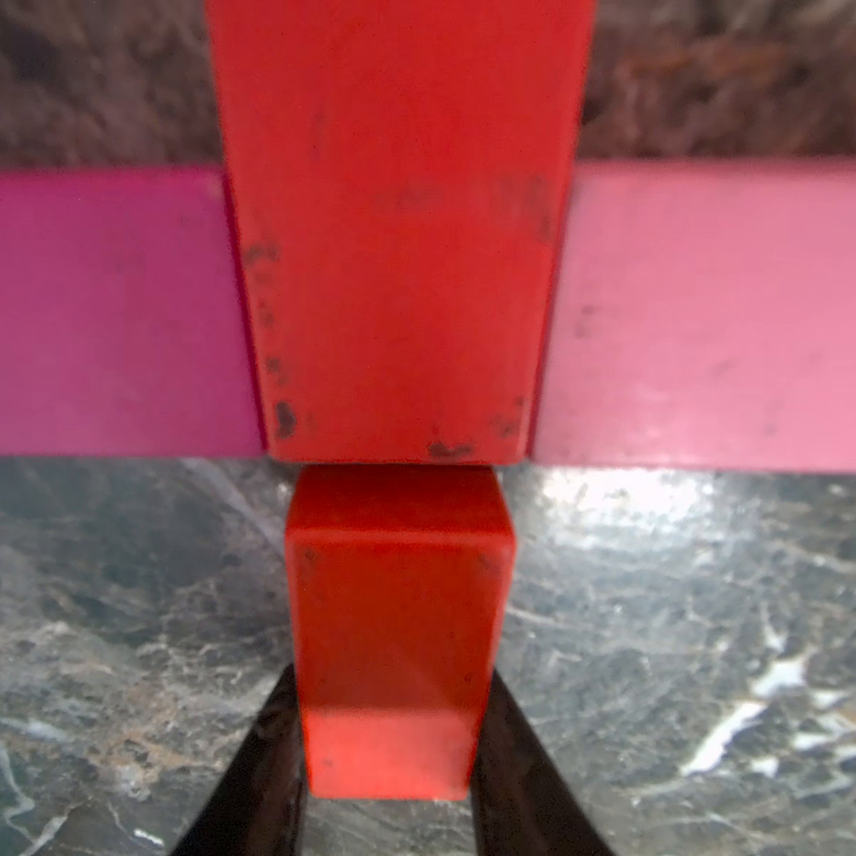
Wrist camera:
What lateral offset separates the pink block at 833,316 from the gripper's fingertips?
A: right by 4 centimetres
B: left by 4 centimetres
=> A
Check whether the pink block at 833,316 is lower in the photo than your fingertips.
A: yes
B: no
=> B
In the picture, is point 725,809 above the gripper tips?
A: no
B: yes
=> A
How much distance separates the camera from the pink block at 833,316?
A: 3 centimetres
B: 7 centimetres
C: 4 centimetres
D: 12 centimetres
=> C
